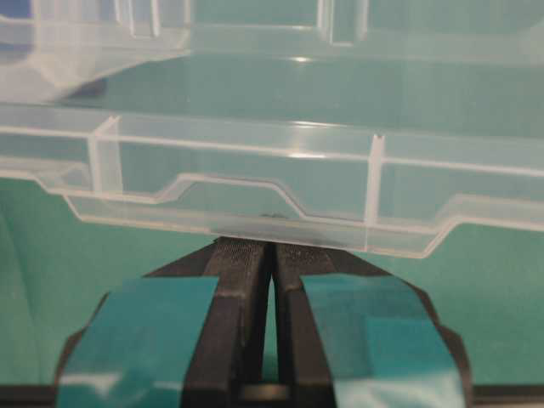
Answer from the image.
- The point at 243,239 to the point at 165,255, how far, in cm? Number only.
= 23.4
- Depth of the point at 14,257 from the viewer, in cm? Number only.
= 35.8
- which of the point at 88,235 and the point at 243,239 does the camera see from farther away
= point at 88,235
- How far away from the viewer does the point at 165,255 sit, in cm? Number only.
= 34.4
